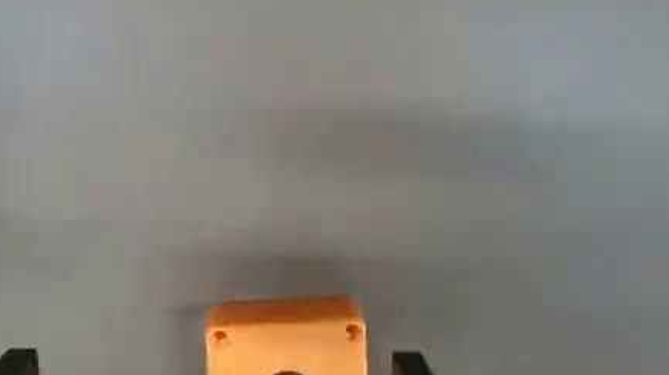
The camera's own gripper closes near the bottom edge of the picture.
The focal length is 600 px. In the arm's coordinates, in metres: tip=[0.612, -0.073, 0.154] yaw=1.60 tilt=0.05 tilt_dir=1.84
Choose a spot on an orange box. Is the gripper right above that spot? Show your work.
Orange box: at (286, 358)
Spot straight below the gripper: (225, 229)
Offset right in the image ≈ 0.029 m
Offset up in the image ≈ -0.056 m
Image right, in the arm's axes = (cos(yaw), sin(yaw)) = (cos(1.60), sin(1.60)) = (-0.029, 1.000)
Image up, in the arm's axes = (-sin(yaw), cos(yaw)) = (-1.000, -0.029)
Move = offset right × image right + offset up × image up = 0.029 × (-0.029, 1.000) + (-0.056) × (-1.000, -0.029) = (0.055, 0.031) m
Goal = tip + move = (0.612, -0.073) + (0.055, 0.031) = (0.667, -0.042) m
Distance to move = √(0.055² + 0.031²) = 0.063 m
Lined up (within 0.02 m)? 0.063 ≥ 0.02, so no
